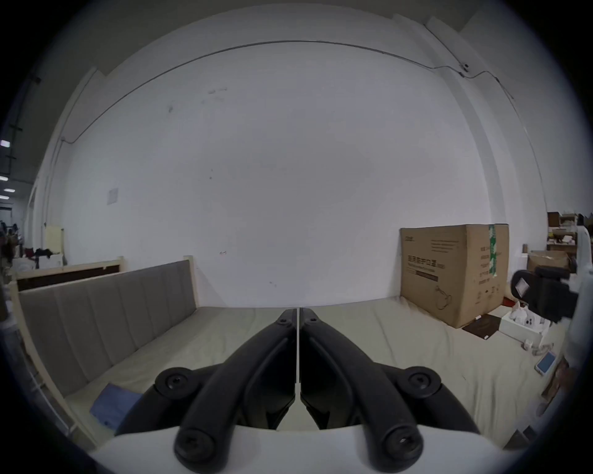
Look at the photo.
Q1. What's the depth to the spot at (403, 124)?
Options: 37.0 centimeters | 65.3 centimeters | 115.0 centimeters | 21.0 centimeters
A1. 115.0 centimeters

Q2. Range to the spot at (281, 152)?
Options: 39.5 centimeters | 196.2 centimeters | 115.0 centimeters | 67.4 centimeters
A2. 115.0 centimeters

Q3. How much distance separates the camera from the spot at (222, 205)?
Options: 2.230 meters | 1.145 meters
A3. 1.145 meters

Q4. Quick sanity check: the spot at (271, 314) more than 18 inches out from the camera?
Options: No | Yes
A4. Yes

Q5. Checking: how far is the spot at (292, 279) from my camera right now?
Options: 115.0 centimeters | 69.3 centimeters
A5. 115.0 centimeters

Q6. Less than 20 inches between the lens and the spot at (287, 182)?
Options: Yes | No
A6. No

